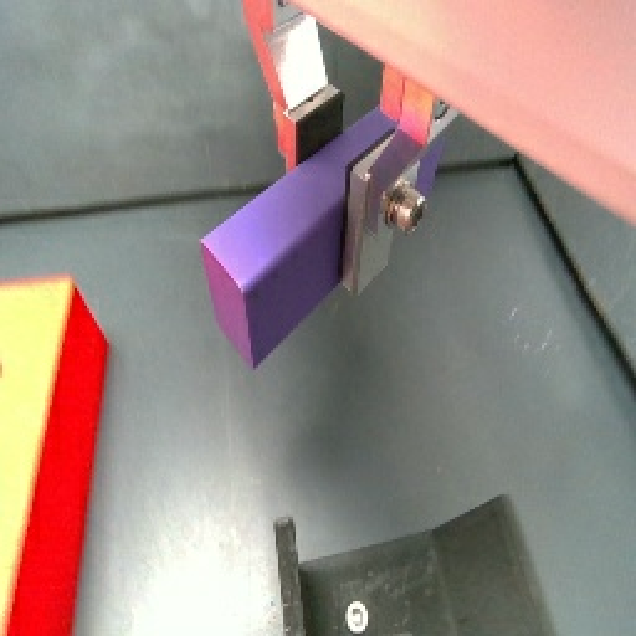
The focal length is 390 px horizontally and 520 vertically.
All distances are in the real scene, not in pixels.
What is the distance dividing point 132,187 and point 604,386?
13.45 inches

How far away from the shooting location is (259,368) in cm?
24.3

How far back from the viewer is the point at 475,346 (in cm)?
25.4

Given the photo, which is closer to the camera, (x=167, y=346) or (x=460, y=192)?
(x=167, y=346)

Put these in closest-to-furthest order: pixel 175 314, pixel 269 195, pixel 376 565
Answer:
pixel 269 195, pixel 376 565, pixel 175 314

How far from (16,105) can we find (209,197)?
0.140 meters

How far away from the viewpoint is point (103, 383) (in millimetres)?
235

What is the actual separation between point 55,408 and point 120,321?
8.0cm

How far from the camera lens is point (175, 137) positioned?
0.952 feet

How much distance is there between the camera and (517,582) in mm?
164

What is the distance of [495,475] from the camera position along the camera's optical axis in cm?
21.7

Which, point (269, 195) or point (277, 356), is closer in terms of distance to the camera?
point (269, 195)

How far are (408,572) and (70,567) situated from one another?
16.2 cm

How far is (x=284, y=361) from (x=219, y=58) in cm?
17.5

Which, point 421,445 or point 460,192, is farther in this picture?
point 460,192

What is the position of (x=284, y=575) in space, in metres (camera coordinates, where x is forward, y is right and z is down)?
(0.133, -0.009, 0.066)

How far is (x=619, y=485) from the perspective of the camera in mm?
216

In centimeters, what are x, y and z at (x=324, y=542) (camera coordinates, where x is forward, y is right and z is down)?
(20.0, 0.7, 8.6)

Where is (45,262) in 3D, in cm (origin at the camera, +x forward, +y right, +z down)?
(27.6, -19.0, -3.2)

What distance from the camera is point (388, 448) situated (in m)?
0.223

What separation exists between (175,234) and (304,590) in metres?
0.204

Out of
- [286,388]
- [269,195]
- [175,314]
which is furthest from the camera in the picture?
[175,314]

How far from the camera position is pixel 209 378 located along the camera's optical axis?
0.784 feet
